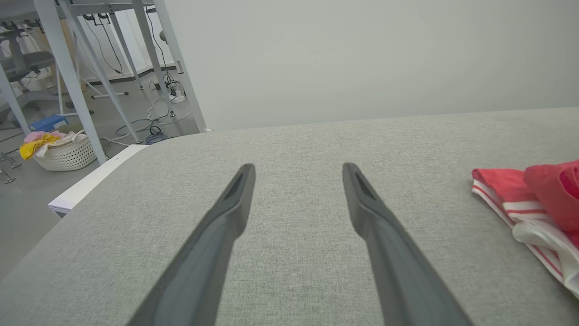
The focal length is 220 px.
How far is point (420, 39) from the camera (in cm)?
51.4
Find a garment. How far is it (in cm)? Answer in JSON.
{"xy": [49, 137], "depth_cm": 105.7}
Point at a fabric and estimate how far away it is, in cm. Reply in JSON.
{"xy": [300, 276], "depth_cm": 18.3}
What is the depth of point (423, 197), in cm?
23.2
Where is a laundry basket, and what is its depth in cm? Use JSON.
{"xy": [67, 157], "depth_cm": 101.8}
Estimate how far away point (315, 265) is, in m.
0.189
